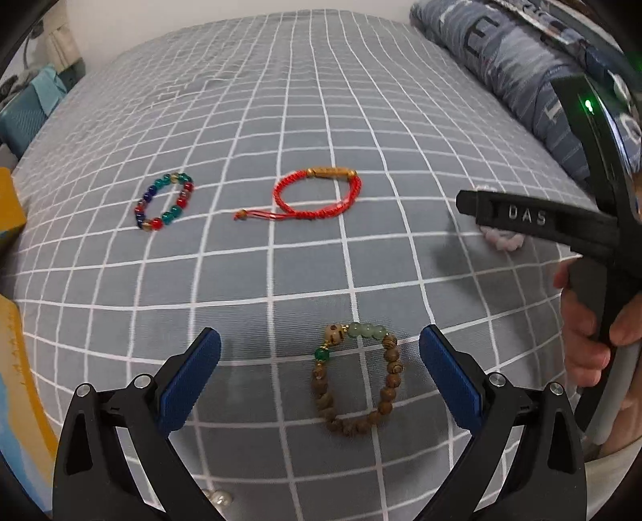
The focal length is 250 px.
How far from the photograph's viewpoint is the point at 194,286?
14.6 cm

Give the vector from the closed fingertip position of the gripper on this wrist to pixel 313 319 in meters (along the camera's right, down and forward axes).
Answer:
(-0.003, -0.002, 0.010)

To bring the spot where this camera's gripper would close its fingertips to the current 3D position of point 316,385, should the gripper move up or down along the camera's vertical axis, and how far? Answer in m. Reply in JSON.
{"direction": "down", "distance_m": 0.030}

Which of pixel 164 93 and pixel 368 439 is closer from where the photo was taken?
pixel 368 439

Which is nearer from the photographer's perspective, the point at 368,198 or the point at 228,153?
the point at 368,198

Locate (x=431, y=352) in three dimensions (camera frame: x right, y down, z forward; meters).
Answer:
(0.051, 0.041, 0.100)

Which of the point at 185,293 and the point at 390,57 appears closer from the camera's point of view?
the point at 185,293

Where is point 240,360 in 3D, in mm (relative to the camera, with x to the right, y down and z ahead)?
(-44, 55, 126)

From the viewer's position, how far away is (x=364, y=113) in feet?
0.888

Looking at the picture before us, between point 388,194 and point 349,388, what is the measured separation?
14.8cm

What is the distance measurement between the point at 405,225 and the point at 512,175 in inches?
8.25

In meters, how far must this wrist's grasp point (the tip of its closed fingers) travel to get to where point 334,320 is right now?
0.014

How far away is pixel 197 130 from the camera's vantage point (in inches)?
9.47

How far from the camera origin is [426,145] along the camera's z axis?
0.786 feet

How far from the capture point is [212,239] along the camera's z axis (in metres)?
0.164

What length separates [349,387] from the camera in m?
0.123

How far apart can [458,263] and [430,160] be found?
0.123 meters

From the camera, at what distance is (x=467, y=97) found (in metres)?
0.364

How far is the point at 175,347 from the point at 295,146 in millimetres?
202

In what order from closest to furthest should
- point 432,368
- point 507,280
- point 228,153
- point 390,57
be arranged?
1. point 432,368
2. point 507,280
3. point 228,153
4. point 390,57

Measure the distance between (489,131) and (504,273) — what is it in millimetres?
291

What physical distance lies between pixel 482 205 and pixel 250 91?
1.160ft

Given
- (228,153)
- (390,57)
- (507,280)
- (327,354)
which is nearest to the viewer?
(327,354)

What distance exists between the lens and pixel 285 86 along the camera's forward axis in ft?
1.008

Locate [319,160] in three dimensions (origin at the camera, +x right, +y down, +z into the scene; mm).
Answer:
(0, -94, 211)

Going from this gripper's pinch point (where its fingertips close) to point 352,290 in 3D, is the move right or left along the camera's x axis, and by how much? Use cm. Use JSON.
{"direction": "right", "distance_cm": 2.1}

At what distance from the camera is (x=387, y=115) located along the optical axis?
27.3 centimetres
